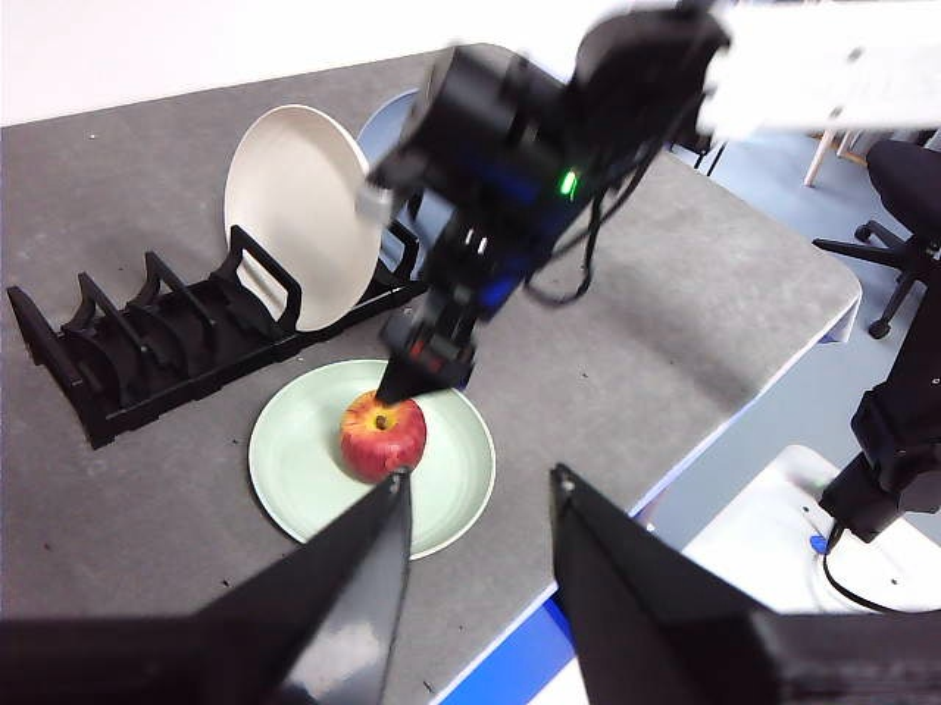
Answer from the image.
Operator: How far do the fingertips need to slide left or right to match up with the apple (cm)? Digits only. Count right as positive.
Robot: -7.5
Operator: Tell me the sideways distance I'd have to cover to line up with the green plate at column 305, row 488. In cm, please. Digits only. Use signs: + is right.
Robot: -14.2
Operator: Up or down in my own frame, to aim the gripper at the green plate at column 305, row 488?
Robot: down
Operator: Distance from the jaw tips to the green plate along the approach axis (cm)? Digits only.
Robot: 35.0
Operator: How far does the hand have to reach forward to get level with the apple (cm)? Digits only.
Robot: 34.9
